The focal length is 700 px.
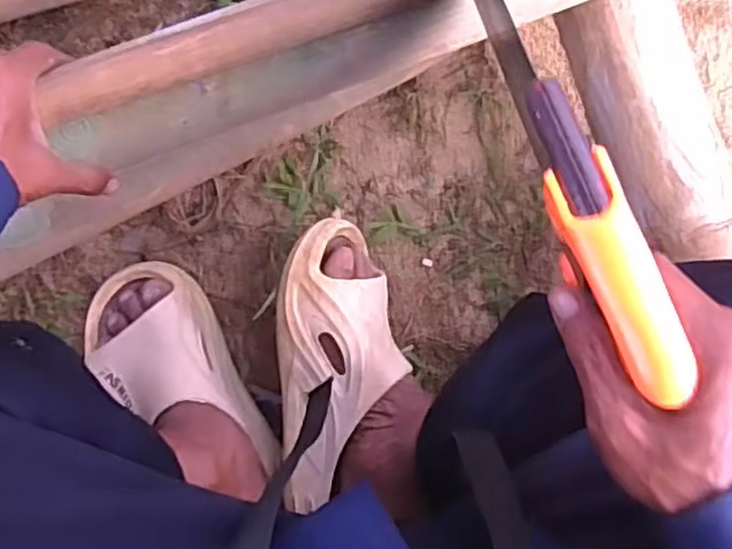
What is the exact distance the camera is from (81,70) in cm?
41.6

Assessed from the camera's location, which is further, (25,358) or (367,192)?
(367,192)

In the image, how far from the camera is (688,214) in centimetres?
51.2

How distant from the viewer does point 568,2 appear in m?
0.430

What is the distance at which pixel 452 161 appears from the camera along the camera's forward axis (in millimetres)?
651

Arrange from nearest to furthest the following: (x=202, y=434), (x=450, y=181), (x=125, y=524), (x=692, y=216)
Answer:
(x=125, y=524) < (x=692, y=216) < (x=202, y=434) < (x=450, y=181)

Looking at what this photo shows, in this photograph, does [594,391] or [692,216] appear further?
[692,216]

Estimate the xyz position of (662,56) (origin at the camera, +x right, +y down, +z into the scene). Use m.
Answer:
(0.224, -0.164, 0.492)

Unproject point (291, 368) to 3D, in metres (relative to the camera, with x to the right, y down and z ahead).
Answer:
(-0.057, 0.072, 0.583)

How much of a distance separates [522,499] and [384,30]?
289 mm

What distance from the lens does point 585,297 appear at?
0.995ft

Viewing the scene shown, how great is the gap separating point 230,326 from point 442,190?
9.26 inches

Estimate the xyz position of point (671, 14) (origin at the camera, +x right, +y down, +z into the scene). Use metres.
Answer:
(0.232, -0.196, 0.491)

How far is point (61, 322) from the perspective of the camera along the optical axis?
680 millimetres

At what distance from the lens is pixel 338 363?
0.577 metres

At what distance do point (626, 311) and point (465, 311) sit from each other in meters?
0.374

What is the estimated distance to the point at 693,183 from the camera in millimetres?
506

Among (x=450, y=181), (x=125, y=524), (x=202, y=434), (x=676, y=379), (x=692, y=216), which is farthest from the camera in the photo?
(x=450, y=181)

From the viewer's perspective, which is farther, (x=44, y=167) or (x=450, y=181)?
(x=450, y=181)

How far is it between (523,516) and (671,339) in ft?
0.538

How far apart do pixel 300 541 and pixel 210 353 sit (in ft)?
0.964

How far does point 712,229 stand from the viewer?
0.515m

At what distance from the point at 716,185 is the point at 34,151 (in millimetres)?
469
